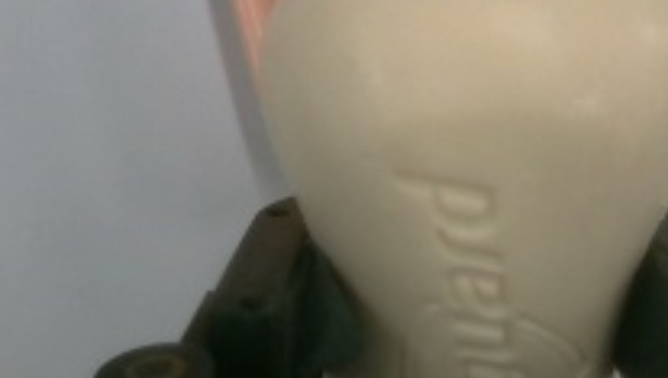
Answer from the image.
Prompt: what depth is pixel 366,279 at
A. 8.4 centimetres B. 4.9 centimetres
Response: A. 8.4 centimetres

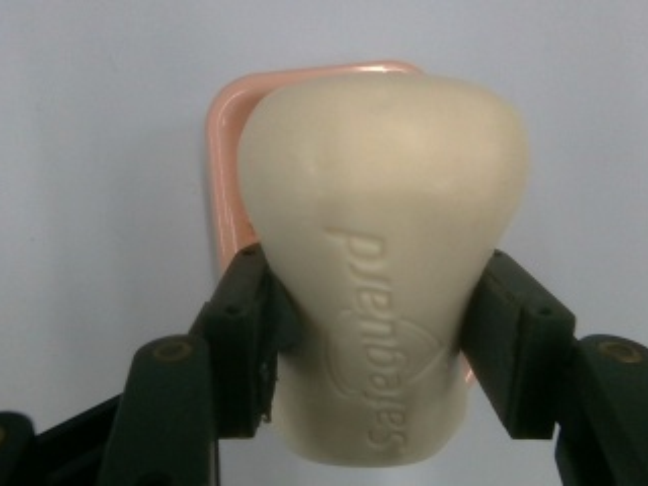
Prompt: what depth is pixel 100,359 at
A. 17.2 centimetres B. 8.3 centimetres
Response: A. 17.2 centimetres

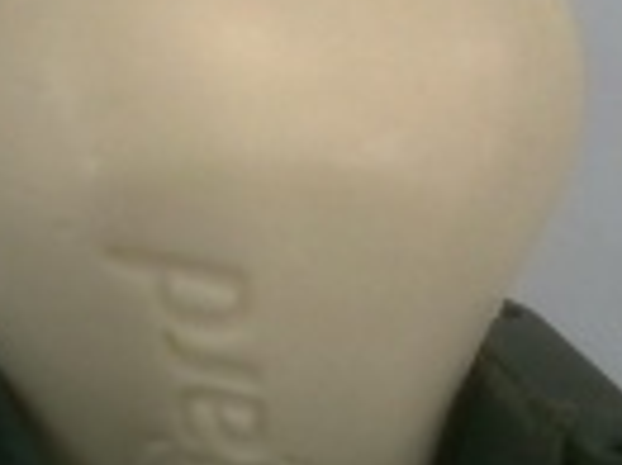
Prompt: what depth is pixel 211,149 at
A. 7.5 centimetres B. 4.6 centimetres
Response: A. 7.5 centimetres

